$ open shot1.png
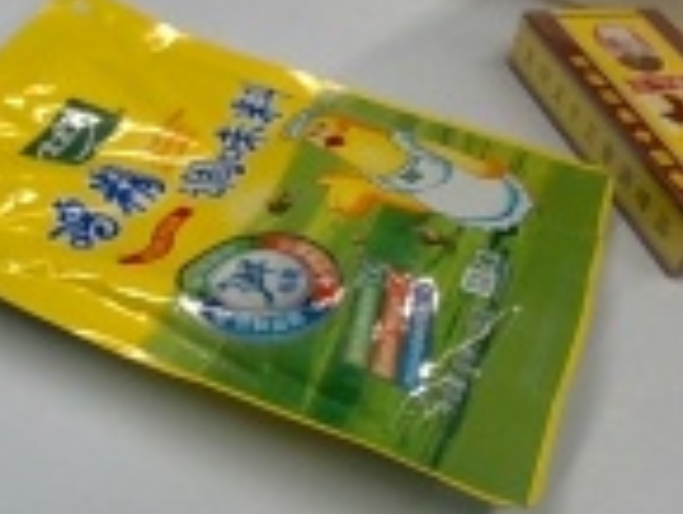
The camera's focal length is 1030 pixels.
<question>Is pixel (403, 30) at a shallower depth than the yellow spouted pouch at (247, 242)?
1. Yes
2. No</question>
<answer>2</answer>
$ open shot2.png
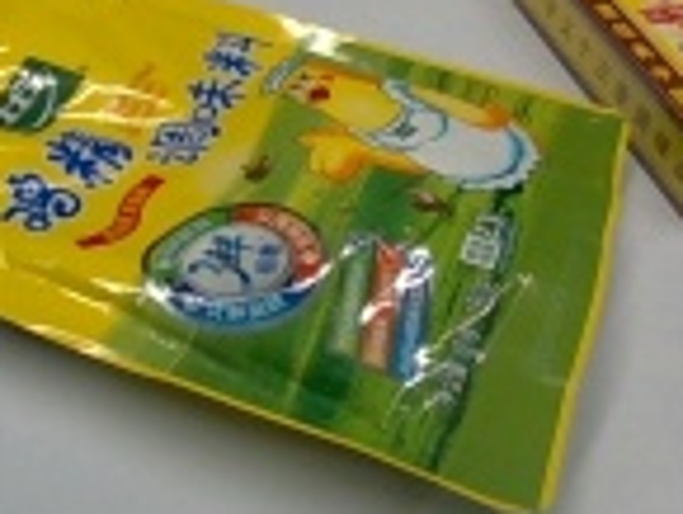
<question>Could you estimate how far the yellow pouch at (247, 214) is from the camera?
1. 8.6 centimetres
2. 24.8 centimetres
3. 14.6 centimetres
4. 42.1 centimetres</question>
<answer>2</answer>
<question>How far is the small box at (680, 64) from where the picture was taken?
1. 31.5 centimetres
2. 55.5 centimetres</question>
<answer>1</answer>
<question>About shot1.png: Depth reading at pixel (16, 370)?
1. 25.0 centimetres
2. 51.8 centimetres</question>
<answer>1</answer>
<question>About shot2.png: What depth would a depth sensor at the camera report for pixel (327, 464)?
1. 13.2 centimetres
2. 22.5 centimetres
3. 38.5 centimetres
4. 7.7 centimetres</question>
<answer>2</answer>
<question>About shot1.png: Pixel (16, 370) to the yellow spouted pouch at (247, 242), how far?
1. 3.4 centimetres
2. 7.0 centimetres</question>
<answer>2</answer>
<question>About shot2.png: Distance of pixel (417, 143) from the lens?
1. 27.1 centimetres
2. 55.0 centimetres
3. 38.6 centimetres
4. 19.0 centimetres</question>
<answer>1</answer>
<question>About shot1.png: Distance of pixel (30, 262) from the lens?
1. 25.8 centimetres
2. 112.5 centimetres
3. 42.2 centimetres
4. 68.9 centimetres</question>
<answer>1</answer>
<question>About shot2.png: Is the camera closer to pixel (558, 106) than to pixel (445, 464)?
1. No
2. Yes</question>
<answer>1</answer>
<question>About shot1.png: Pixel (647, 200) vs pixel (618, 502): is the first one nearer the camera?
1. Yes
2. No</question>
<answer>2</answer>
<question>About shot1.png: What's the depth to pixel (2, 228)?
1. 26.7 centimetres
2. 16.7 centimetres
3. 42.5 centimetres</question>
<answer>1</answer>
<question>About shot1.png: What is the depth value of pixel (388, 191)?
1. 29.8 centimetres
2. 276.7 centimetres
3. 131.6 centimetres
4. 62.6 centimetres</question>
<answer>1</answer>
